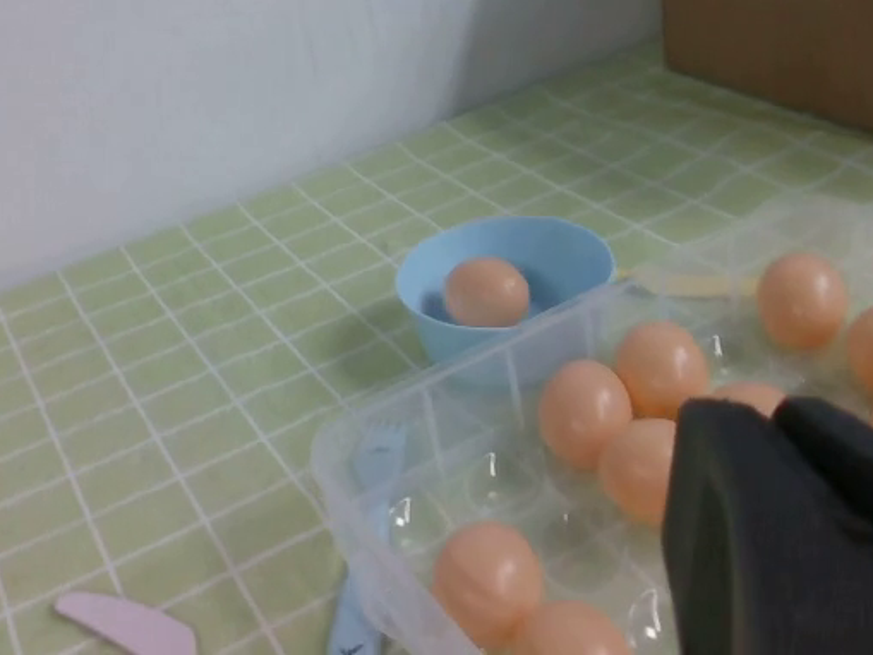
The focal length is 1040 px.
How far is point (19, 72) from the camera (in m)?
0.693
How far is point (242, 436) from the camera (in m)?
0.552
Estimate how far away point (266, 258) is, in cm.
72.2
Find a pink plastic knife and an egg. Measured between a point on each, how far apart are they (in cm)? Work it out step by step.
Pink plastic knife: at (129, 624), depth ≈ 44.7 cm
Egg: at (582, 402), depth ≈ 47.2 cm
Difference across the image ≈ 21.8 cm
Depth difference = 47.2 - 44.7 = 2.5 cm
Distance = √(difference across the image² + depth difference²) = √(21.8² + 2.5²) = 21.9 cm
